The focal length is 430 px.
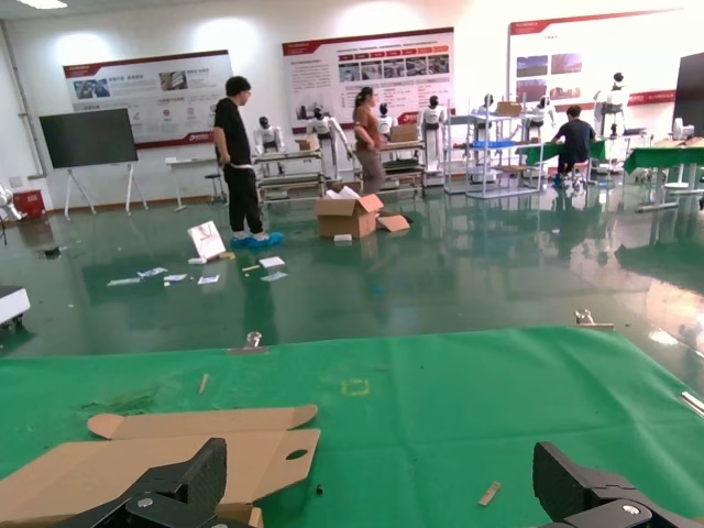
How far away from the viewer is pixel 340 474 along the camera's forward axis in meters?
0.47

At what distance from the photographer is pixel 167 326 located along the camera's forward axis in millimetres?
2863

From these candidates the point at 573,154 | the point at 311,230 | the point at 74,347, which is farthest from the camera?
the point at 573,154

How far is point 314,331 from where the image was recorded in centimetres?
266.6

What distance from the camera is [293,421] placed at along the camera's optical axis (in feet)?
1.83

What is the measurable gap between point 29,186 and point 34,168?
1.015ft

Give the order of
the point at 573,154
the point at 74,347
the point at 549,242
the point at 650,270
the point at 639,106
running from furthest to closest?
1. the point at 639,106
2. the point at 573,154
3. the point at 549,242
4. the point at 650,270
5. the point at 74,347

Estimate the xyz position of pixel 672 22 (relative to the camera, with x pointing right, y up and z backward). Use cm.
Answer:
(470.8, 361.4, -631.3)

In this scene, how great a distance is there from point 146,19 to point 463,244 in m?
5.90

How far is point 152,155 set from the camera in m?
6.98

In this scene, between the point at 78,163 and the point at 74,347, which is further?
the point at 78,163

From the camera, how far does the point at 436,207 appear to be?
6.06 metres

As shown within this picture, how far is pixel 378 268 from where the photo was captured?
3.71m

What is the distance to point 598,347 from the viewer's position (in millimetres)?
670

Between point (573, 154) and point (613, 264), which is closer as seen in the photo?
point (613, 264)

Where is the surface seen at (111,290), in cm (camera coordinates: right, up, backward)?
(-203.8, -20.4, -359.5)

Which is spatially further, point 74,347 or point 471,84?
point 471,84

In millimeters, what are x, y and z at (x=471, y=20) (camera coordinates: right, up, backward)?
(1824, 3845, -6664)

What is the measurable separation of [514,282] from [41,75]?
294.59 inches

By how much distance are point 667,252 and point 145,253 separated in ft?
16.61

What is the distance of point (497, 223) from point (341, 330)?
2972 mm

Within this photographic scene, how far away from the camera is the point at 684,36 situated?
634.4 cm

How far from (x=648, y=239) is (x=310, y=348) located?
4368 millimetres
